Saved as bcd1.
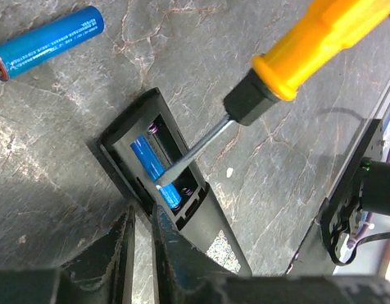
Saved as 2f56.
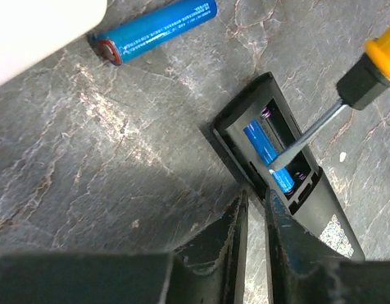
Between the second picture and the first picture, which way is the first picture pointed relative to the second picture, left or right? Right
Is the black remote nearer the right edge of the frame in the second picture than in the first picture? Yes
